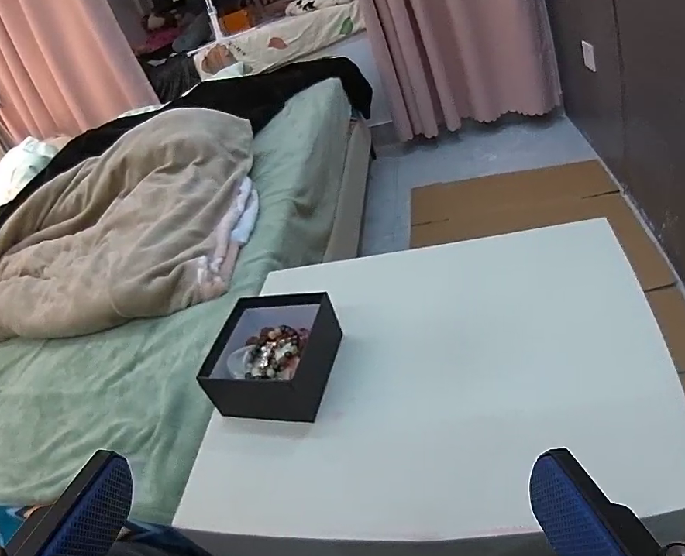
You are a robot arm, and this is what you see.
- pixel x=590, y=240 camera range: 49.1 cm.
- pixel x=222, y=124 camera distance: 97.0 cm.
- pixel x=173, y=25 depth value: 246.1 cm.
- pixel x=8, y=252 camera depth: 92.3 cm.
